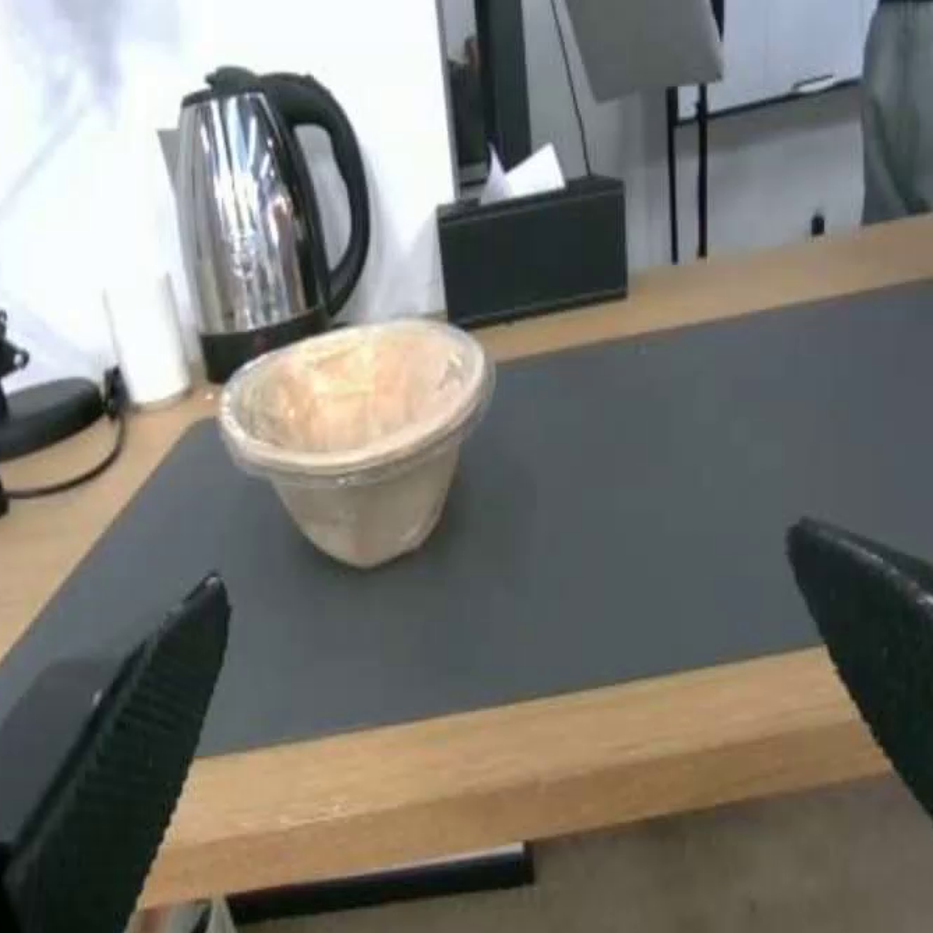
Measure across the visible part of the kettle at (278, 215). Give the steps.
Real size ≈ 20.2 cm
Edge pixels: (179, 231), (369, 202)
Apparent size = √((369 − 179)² + (231 − 202)²) = 192 px
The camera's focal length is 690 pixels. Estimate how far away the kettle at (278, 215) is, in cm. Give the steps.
Depth = focal length × real size ÷ apparent size = 690 × 20.2 ÷ 192 = 72.6 cm
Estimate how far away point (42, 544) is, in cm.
47.0
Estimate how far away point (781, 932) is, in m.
1.078
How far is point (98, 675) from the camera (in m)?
0.087
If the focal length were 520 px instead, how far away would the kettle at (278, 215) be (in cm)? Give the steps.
Depth = focal length × real size ÷ apparent size = 520 × 20.2 ÷ 192 = 54.7 cm
